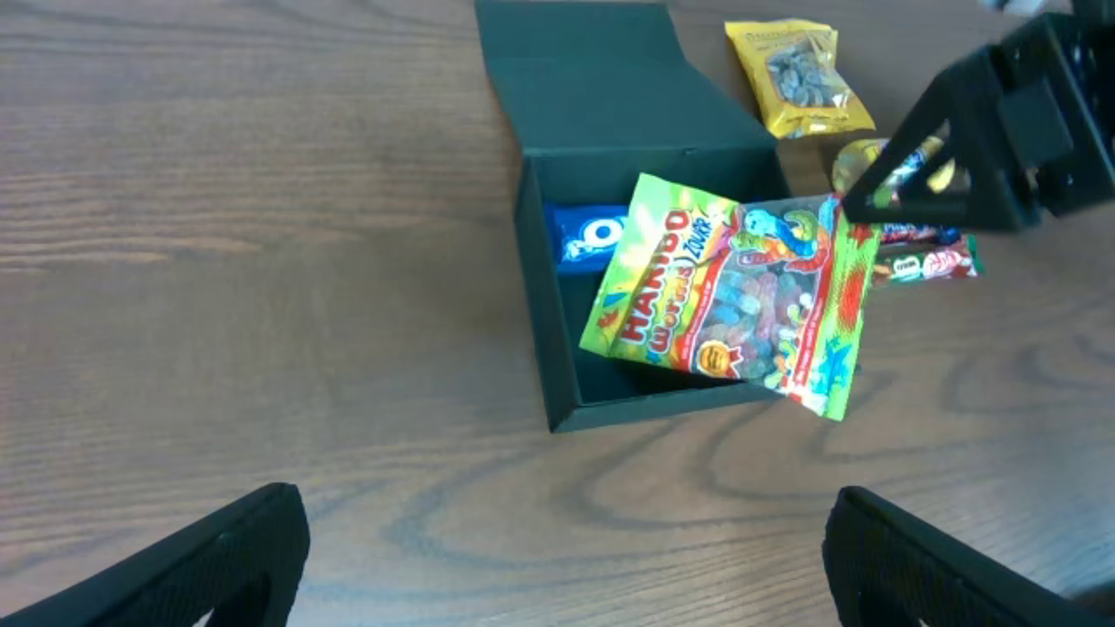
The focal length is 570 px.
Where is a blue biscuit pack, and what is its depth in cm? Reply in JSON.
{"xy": [586, 225], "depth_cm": 42.4}
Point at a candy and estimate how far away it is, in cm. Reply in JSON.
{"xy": [729, 296], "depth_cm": 36.9}
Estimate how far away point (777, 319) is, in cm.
34.7
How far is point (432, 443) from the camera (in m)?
0.384
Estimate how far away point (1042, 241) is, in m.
0.553
